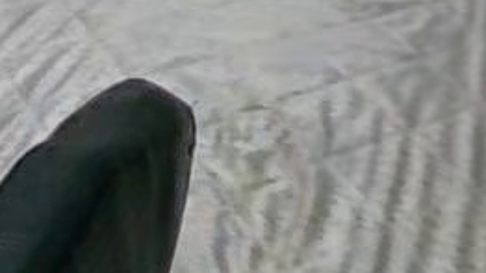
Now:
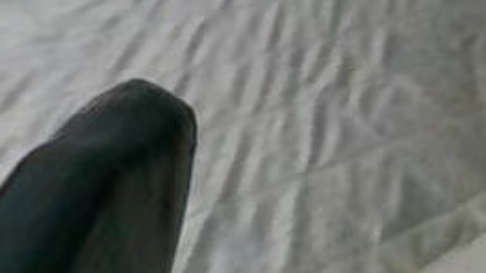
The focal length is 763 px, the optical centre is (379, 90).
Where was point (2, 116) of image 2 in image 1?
[414, 133]
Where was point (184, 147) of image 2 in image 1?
on the gripper
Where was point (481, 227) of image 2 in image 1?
out of view
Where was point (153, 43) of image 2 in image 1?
out of view
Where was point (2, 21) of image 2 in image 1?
[364, 40]
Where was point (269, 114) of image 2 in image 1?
out of view
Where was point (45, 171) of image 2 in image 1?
on the gripper
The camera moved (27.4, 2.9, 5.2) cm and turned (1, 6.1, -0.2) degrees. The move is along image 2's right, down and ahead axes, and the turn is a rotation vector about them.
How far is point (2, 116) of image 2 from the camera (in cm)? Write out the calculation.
Match in image 1: (414, 133)
Lens distortion: small
Without the rotation = (414, 133) rotated by (-1, -6.1, 0.2) degrees = (333, 146)
Disparity in x = 333 - 2 = 331 px
Pixels from centre = 333 - 379 = -46 px
Depth = (focal length · move right - pixels from centre · move ahead) / disparity = (763 · 27.4 - (-46) · 5.2) / 331 = (20906.2 - (-239.2)) / 331 = 21145.4 / 331 = 63.9 cm
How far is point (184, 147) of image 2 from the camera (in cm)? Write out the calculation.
Match in image 1: it moves with the camera, so can't triangulate
Estimated depth ≈ 9.7 cm
